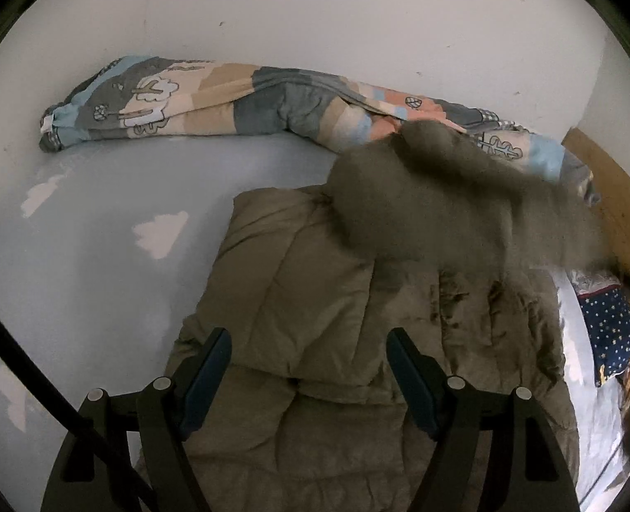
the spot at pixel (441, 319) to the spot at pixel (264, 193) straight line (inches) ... 8.0
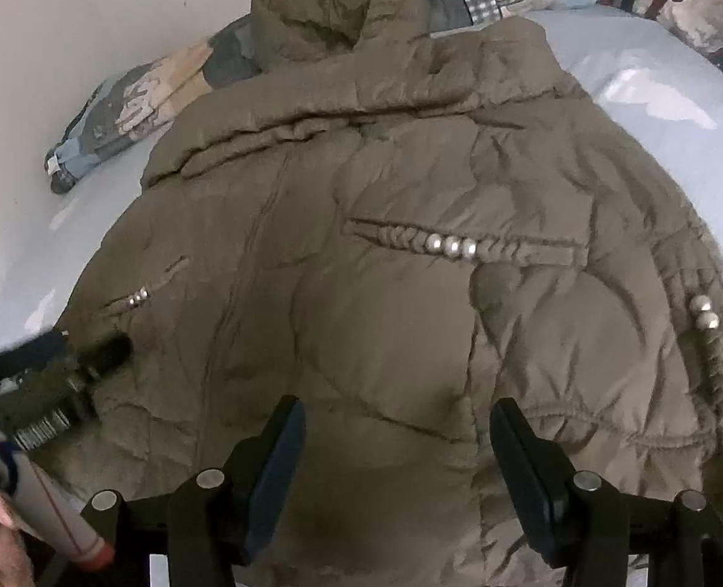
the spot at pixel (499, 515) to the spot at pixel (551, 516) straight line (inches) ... 2.6
